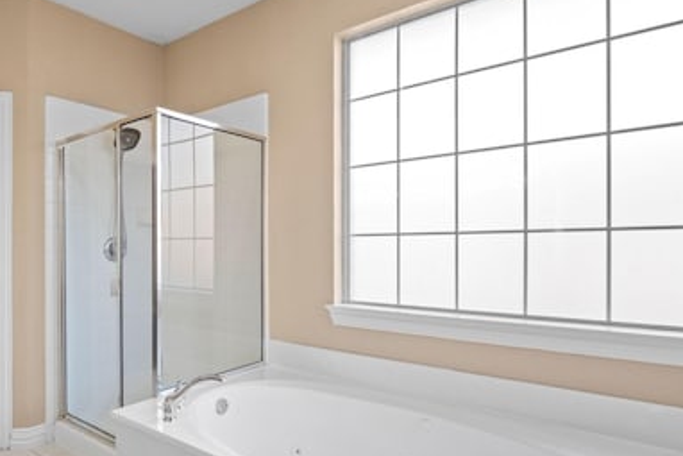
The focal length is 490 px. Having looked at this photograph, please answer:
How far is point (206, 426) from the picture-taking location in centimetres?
202

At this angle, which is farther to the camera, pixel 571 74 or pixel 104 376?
pixel 104 376

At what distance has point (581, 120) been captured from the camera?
205 centimetres

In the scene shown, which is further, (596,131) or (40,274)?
(40,274)

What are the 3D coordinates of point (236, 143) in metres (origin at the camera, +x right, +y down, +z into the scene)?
(-0.60, -0.46, 2.67)

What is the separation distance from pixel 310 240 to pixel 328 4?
1209 millimetres

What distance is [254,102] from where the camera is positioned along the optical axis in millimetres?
2773

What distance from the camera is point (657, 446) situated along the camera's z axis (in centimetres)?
180

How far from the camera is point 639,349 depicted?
181cm

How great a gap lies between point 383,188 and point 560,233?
0.79 m

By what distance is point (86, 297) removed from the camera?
8.53 ft

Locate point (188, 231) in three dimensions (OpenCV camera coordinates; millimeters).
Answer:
(-811, 20, 2465)

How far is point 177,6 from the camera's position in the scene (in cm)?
282

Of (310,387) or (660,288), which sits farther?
(310,387)

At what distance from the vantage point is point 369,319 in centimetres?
236

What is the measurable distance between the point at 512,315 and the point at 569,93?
0.89 m

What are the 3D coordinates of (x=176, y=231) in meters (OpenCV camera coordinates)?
(-0.85, 0.02, 2.37)

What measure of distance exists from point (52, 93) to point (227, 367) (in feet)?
6.15

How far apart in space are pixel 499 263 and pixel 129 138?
1857mm

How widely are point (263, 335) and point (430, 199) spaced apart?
116 centimetres

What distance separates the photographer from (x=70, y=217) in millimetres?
2638
